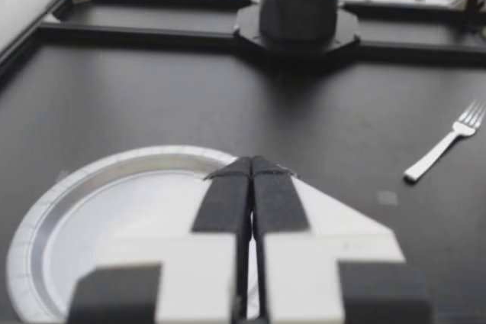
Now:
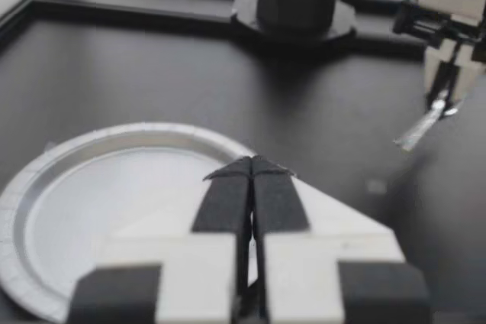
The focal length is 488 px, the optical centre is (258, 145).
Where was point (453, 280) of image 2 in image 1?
[468, 292]
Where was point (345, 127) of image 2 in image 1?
[352, 139]
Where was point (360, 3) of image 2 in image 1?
[364, 10]
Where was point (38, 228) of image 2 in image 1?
[55, 260]
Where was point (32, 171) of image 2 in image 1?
[46, 203]
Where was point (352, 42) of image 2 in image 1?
[357, 50]
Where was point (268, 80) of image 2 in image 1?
[274, 95]
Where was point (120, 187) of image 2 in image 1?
[132, 214]
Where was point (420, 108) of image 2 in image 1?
[427, 113]
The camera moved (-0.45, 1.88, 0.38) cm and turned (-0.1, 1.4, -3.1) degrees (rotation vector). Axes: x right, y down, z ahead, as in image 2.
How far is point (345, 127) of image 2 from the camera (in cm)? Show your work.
Same point in image 1: (352, 139)
Lens distortion: small
With the camera's turn undone = (352, 139) rotated by (0.1, -1.4, 3.1) degrees = (340, 143)
Shift in y = 143 - 127 = 16 px
Pixels from centre = 143 - 145 = -2 px
Depth = (focal length × move down - pixels from centre × move ahead) / shift = (488 × 1.88 - (-2) × 0.38) / 16 = (917.44 - (-0.76)) / 16 = 918.2 / 16 = 57.4 cm
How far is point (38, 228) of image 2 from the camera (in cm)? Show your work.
Same point in image 1: (55, 260)
Lens distortion: small
With the camera's turn undone = (55, 260) rotated by (0.1, -1.4, 3.1) degrees = (35, 249)
Shift in y = 249 - 228 = 21 px
Pixels from centre = 249 - 145 = 104 px
Depth = (focal length × move down - pixels from centre × move ahead) / shift = (488 × 1.88 - 104 × 0.38) / 21 = (917.44 - 39.52) / 21 = 877.92 / 21 = 41.8 cm
